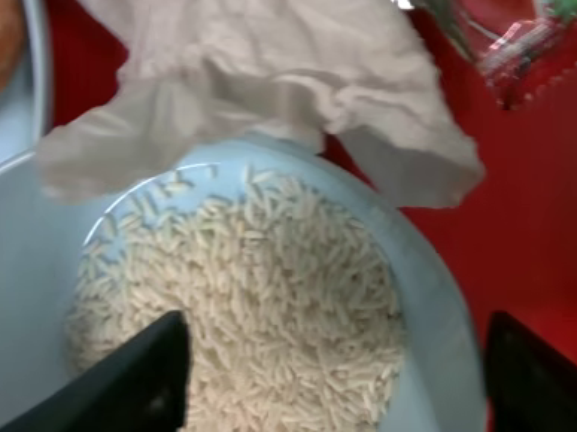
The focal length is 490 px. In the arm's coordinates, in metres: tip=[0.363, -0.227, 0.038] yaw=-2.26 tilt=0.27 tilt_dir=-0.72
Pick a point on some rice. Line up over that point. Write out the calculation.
Rice: pixel (266, 262)
Where the gripper would land: (336, 287)
Gap right in the image: about -0.017 m
Gap up in the image: about 0.005 m
Image right, in the arm's axes = (cos(yaw), sin(yaw)) = (cos(-2.26), sin(-2.26)) = (-0.636, -0.772)
Image up, in the arm's axes = (-sin(yaw), cos(yaw)) = (0.772, -0.636)
Move = gap right * image right + gap up * image up = -0.017 * (-0.636, -0.772) + 0.005 * (0.772, -0.636) = (0.015, 0.010) m
New position = tip + move = (0.363, -0.227) + (0.015, 0.010) = (0.378, -0.217) m
Length of the move = sqrt(0.015^2 + 0.010^2) = 0.018 m
Lined up to begin with (within 0.02 m)? 0.018 < 0.02, so yes
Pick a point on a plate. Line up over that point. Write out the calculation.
Plate: pixel (0, 133)
Where the gripper would land: (336, 287)
Gap right in the image: about -0.085 m
Gap up in the image: about 0.035 m
Image right, in the arm's axes = (cos(yaw), sin(yaw)) = (cos(-2.26), sin(-2.26)) = (-0.636, -0.772)
Image up, in the arm's axes = (-sin(yaw), cos(yaw)) = (0.772, -0.636)
Move = gap right * image right + gap up * image up = -0.085 * (-0.636, -0.772) + 0.035 * (0.772, -0.636) = (0.081, 0.043) m
New position = tip + move = (0.363, -0.227) + (0.081, 0.043) = (0.444, -0.184) m
Length of the move = sqrt(0.081^2 + 0.043^2) = 0.092 m
Lined up to begin with (within 0.02 m)? 0.092 >= 0.02, so no
